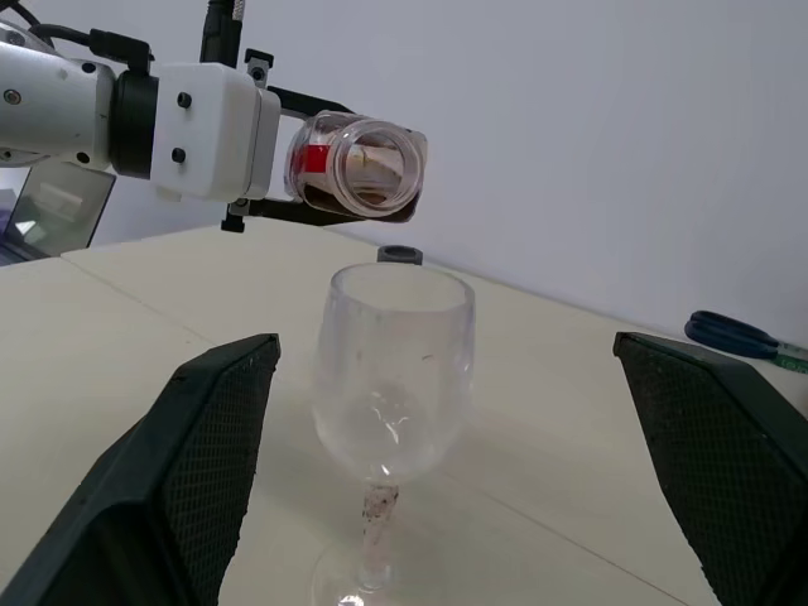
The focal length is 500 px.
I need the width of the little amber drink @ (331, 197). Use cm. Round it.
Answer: roughly 4cm
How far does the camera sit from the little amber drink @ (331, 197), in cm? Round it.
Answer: That's 21cm.
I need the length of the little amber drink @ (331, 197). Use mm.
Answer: About 59mm.
